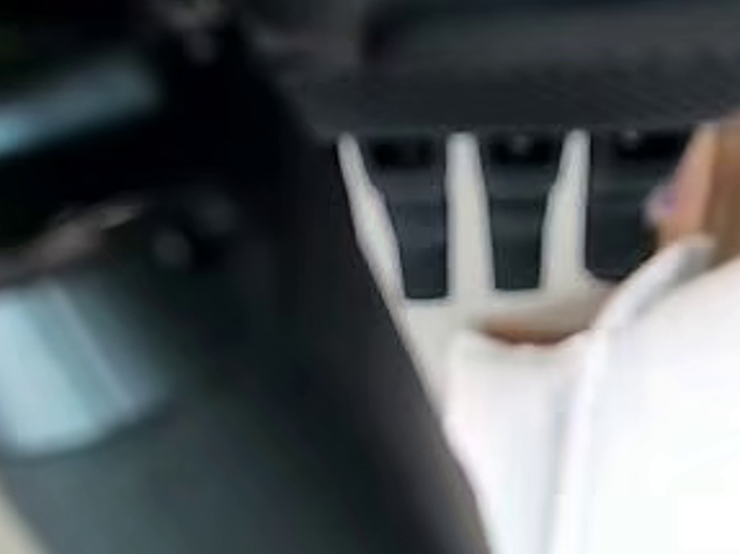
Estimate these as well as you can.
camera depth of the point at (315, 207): 6.2 cm.
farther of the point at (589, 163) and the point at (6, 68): The point at (589, 163).
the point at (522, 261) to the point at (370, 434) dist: 10.3 cm.
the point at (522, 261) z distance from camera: 16.0 cm.
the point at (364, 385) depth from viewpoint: 6.3 cm.
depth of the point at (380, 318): 6.6 cm.
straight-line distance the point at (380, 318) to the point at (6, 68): 3.1 cm.
